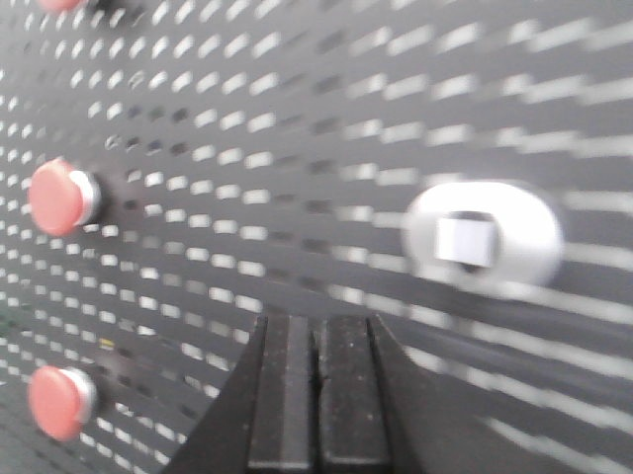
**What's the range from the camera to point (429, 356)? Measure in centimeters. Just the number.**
18.8

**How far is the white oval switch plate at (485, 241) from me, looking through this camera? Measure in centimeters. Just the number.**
15.6

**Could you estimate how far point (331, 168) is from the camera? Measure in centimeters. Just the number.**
20.2

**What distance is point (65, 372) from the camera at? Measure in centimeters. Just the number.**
29.4

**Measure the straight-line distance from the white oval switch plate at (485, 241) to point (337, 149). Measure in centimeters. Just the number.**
7.2

